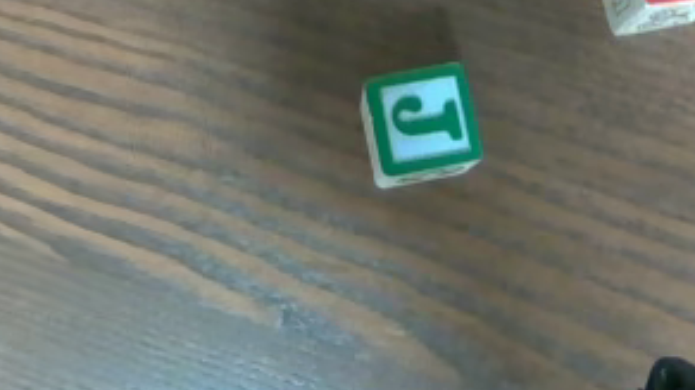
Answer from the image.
What's the camera's distance to the spot at (653, 296)? A rough figure will do.
approx. 26 cm
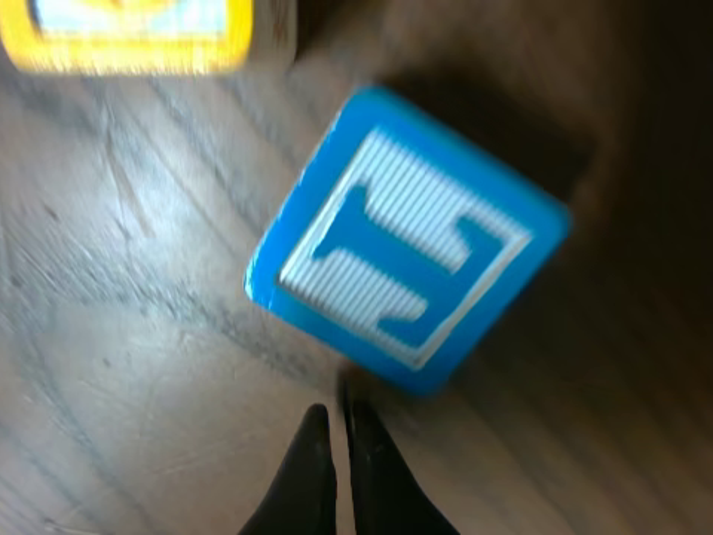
What's the camera's distance to the spot at (248, 182)? A rough figure will do.
approx. 9 cm
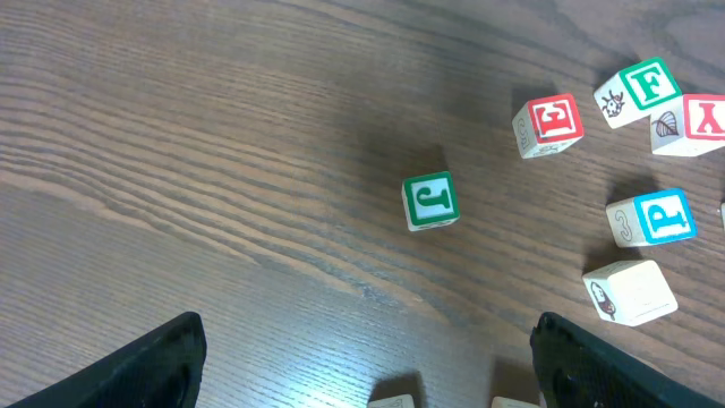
What's the camera's distance to the spot at (318, 125)? A rough figure will do.
approx. 27 cm
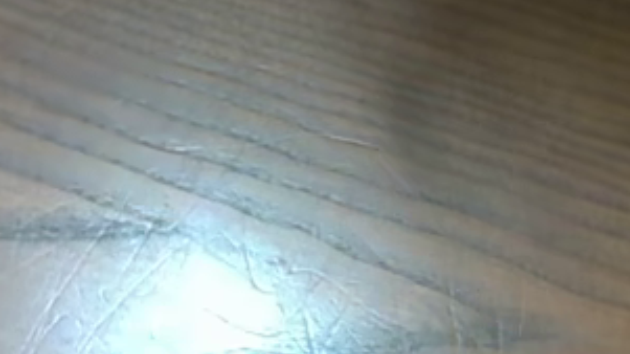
What's the camera's distance to the spot at (499, 15)? A rough figure will do.
approx. 18 cm
